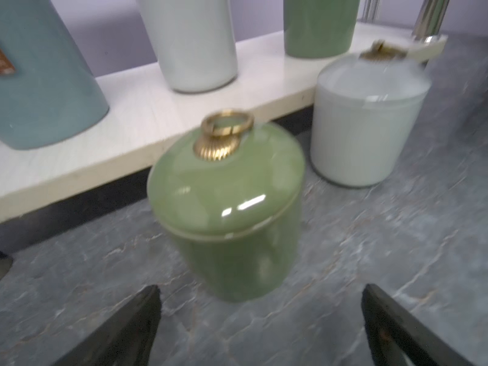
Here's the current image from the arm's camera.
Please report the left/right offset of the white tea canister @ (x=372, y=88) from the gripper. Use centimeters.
7.3 to the right
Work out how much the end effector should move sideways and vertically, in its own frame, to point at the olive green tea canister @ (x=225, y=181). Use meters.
0.012 to the left and 0.050 up
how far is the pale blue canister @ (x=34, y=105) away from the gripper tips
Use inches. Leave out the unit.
7.2
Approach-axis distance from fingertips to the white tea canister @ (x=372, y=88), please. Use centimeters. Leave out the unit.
7.7
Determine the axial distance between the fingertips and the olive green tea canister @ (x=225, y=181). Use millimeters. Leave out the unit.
13
